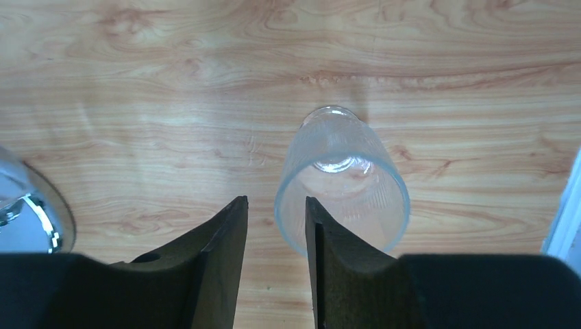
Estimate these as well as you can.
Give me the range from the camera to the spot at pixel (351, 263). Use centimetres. Approximately 6.7 centimetres.
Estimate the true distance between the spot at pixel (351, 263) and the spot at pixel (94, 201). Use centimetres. Approximately 31.2 centimetres.
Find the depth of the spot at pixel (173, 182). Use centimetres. Approximately 27.9 centimetres.
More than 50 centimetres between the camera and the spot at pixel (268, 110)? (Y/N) N.
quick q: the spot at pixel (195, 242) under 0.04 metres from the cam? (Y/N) N.
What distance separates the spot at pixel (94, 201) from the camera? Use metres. Approximately 0.296 metres.
